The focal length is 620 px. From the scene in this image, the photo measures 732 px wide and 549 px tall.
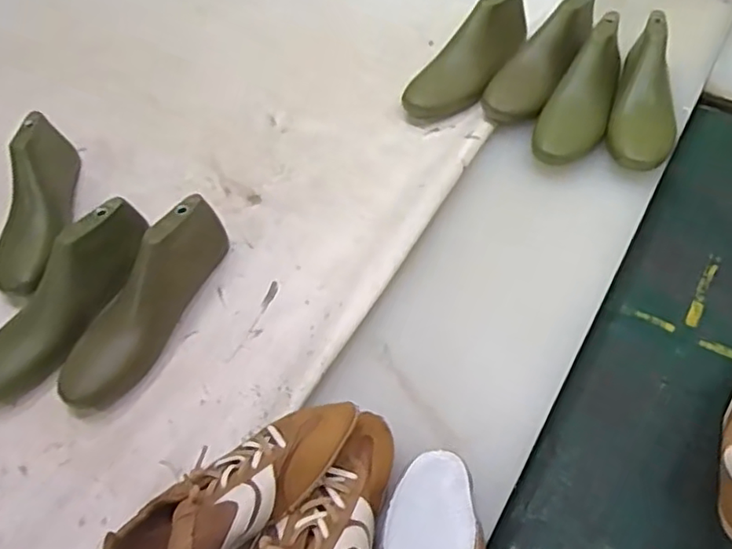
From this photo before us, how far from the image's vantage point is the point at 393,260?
0.776 m

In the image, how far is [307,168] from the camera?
0.906m

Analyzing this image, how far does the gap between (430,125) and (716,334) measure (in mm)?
484

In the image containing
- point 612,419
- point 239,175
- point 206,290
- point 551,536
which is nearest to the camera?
point 551,536

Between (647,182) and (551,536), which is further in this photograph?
(647,182)

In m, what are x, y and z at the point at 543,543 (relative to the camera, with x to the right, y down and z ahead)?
(0.180, 0.273, 0.609)

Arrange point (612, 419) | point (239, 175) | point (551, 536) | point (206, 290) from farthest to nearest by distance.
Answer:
point (239, 175) > point (206, 290) > point (612, 419) > point (551, 536)

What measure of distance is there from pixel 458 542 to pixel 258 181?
0.570m

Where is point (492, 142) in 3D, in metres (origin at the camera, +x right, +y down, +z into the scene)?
(0.179, -0.183, 0.867)

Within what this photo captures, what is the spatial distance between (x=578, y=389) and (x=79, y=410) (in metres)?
0.562

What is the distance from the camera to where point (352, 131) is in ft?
3.082

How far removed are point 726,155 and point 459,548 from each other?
28.33 inches

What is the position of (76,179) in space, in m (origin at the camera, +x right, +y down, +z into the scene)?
(-0.411, -0.134, 0.914)

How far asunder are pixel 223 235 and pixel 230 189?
112 millimetres

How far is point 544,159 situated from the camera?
84.3cm

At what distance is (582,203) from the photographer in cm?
80.5

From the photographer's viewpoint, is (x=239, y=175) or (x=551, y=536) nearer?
(x=551, y=536)

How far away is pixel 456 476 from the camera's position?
1.923ft

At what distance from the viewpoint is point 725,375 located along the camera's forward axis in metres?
0.702

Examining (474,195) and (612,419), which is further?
(474,195)

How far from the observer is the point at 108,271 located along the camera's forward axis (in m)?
0.749

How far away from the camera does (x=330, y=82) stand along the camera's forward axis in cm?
100.0

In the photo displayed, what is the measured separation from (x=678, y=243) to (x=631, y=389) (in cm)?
23.7
